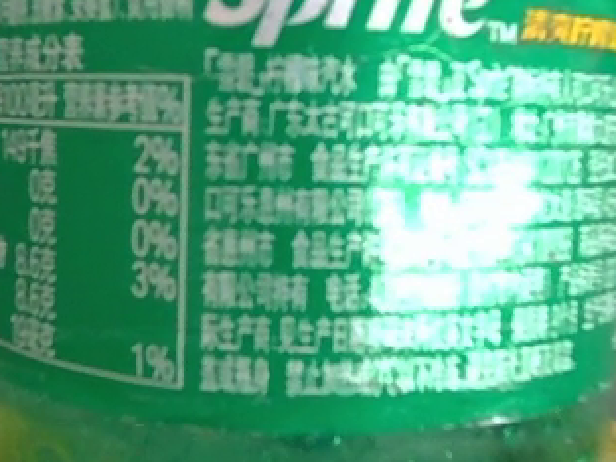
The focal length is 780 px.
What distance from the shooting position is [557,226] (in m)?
0.062

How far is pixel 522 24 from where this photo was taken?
5.7cm

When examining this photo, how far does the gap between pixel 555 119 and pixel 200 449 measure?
0.037 meters

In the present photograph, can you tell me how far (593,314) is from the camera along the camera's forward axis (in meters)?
0.067

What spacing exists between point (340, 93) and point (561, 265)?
0.024 meters

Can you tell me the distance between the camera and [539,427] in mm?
65

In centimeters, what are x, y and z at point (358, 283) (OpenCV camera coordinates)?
(0.3, 0.4, 5.6)

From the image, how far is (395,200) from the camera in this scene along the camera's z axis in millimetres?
56

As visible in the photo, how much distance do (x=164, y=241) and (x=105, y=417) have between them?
1.5 centimetres

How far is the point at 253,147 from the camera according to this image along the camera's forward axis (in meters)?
0.054

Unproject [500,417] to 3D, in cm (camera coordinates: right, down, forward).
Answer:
(1.5, 1.4, 6.2)

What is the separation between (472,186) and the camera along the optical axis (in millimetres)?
58

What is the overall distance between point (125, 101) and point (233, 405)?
23mm

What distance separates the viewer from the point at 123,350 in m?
0.057

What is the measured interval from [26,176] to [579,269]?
4.5cm

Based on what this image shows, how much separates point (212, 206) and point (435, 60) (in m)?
0.019

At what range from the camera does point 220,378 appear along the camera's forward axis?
56 millimetres

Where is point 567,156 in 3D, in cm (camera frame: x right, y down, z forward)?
(2.0, -0.6, 6.2)
